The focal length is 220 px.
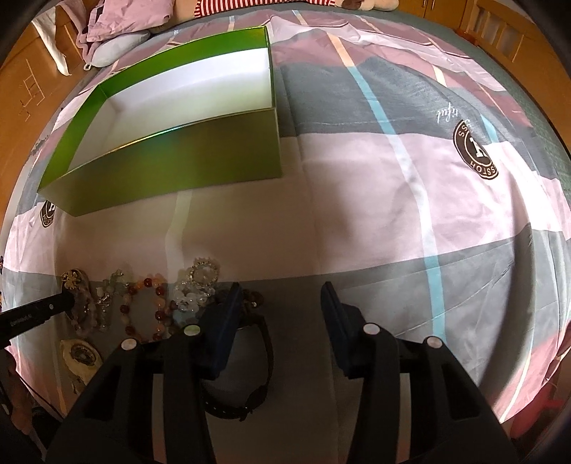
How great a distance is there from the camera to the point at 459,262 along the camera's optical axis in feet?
0.465

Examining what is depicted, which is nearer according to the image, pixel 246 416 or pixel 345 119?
pixel 246 416

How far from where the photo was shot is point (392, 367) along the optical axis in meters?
0.054

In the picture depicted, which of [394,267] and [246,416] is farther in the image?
[394,267]

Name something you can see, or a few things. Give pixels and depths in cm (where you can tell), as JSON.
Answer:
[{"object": "black watch", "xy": [257, 357], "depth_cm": 13.1}, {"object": "bedspread", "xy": [375, 199], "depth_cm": 16.6}, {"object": "amber bead bracelet", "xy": [146, 306]}, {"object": "cream watch", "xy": [80, 357]}, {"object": "open green box", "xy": [171, 160], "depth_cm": 14.0}, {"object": "gold flower bangle", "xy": [74, 281]}]

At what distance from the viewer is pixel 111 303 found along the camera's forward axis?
0.147 m

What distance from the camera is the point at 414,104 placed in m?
0.208

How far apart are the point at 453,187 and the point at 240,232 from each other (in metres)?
0.206

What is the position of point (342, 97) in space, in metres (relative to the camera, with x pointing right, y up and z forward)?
(0.071, 0.158, 0.214)

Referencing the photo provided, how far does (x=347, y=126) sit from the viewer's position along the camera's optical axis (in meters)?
0.195

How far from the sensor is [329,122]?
19.8 cm

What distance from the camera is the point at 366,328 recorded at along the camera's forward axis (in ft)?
0.246

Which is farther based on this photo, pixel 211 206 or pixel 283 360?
pixel 211 206

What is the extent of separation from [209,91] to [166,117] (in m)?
0.065

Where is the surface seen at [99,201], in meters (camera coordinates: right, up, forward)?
(-0.188, 0.032, 0.168)

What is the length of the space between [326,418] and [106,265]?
227 mm

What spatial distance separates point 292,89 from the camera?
221mm

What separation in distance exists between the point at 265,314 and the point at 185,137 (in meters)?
0.128
